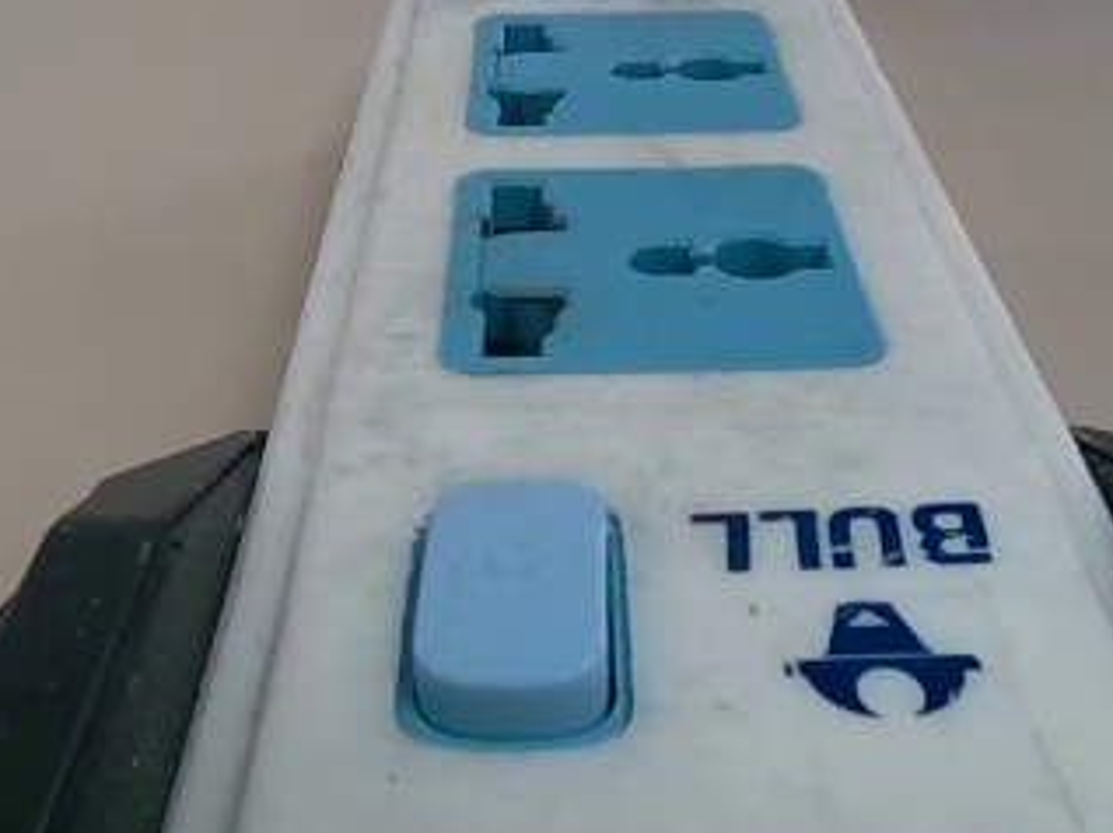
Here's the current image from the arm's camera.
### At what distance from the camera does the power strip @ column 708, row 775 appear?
The estimated depth of the power strip @ column 708, row 775 from the camera is 0.069 m.

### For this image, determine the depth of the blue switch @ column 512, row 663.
The distance between the lens and the blue switch @ column 512, row 663 is 0.071 m.

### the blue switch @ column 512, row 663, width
The physical width of the blue switch @ column 512, row 663 comes out to 0.012 m.

